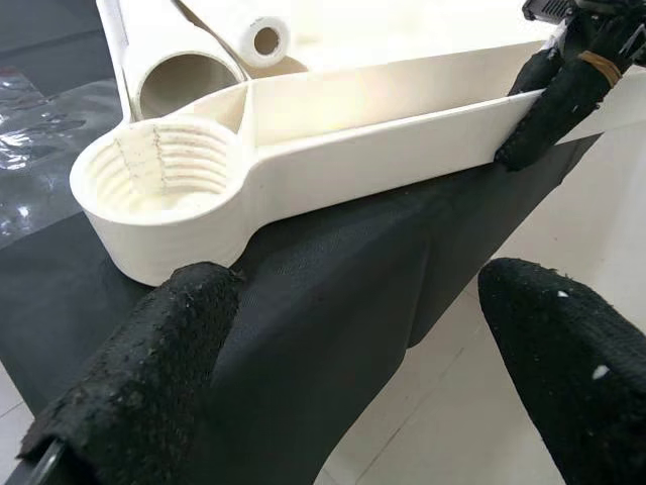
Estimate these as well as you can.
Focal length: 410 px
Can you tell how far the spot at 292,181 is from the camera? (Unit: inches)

Looks like 6.4 inches.

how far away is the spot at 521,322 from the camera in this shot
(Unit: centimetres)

Somewhere near 8.2 centimetres.

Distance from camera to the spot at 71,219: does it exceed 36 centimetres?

no

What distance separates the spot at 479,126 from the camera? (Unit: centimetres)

About 19.5 centimetres from the camera.

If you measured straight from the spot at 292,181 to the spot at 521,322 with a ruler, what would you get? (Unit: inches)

Around 4.1 inches.

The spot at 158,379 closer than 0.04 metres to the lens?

no

